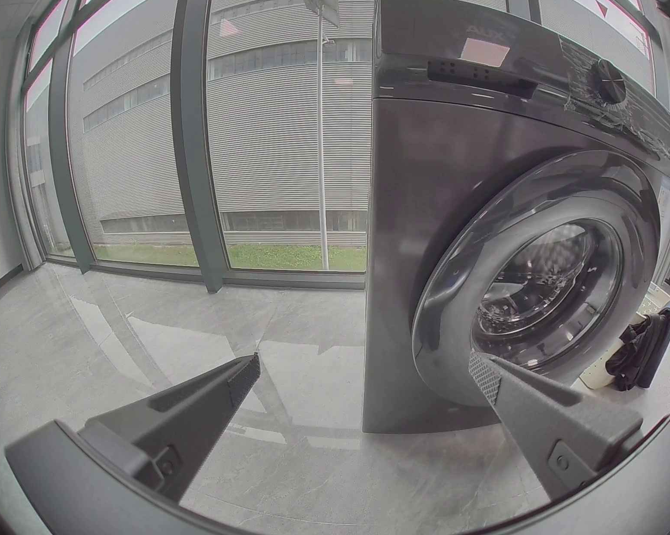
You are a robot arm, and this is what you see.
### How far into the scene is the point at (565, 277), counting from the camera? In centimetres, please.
32.2 centimetres.

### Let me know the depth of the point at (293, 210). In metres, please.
1.025 metres.

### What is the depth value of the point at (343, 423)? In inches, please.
22.2 inches.

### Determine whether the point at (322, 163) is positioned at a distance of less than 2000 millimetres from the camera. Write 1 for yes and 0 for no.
1

